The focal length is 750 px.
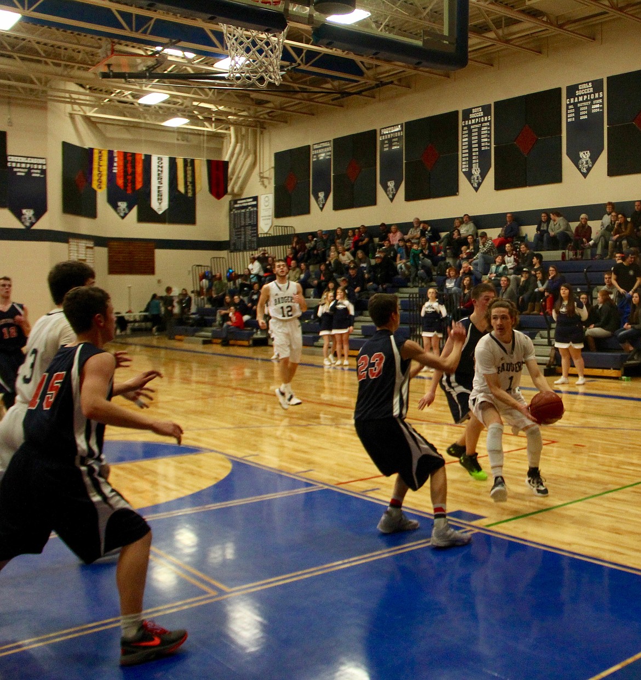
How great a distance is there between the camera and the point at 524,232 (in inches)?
716

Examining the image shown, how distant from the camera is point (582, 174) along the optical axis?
1708 centimetres

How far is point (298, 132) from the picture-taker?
24938 mm

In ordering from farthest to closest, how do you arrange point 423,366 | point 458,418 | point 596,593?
1. point 458,418
2. point 423,366
3. point 596,593

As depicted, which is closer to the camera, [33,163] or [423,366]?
[423,366]

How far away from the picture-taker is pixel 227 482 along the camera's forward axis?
599cm

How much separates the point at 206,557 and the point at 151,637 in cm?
119

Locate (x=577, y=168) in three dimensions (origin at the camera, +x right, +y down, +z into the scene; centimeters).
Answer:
(588, -392, 1722)

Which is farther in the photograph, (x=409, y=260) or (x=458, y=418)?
(x=409, y=260)

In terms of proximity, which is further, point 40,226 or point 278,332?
point 40,226

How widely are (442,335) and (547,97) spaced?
23.0ft

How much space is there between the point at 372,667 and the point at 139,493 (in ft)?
10.2

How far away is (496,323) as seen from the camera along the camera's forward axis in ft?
17.1

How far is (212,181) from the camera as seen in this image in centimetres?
2708

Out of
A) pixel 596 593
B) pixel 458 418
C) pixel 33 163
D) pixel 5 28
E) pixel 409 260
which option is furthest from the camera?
pixel 33 163

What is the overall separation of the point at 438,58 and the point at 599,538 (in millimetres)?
5008

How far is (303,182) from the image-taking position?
24.6 metres

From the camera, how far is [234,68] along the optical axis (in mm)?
11297

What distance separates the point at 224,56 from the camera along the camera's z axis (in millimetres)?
18062

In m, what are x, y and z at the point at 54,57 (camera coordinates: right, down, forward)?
(-7.25, -7.69, 20.48)

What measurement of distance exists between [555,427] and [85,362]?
253 inches

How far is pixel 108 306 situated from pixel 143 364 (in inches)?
521

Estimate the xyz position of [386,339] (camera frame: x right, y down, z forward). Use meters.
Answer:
(0.39, 0.00, 4.42)
